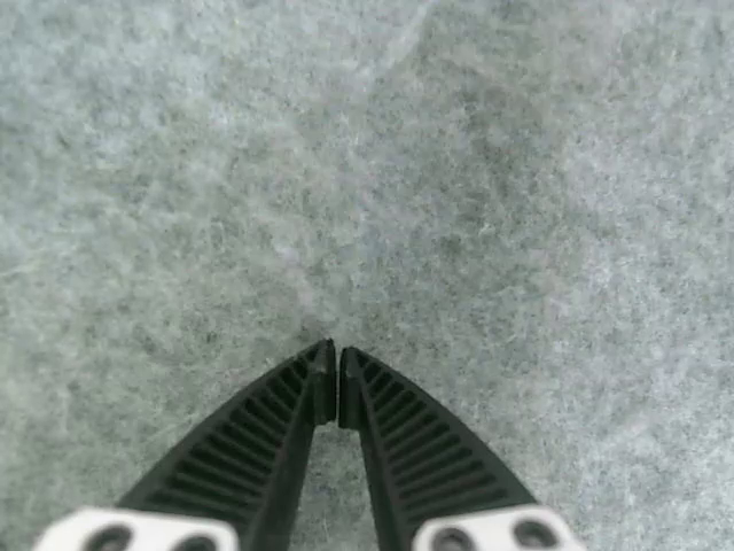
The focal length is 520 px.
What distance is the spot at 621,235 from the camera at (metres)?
0.152
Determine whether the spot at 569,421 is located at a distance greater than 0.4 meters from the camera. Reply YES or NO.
NO
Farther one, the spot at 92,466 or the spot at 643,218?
spot at 643,218
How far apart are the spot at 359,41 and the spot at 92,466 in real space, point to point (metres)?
0.120
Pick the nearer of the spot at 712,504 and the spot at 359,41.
spot at 359,41
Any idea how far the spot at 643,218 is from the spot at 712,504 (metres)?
0.088
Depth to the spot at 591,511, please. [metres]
0.146
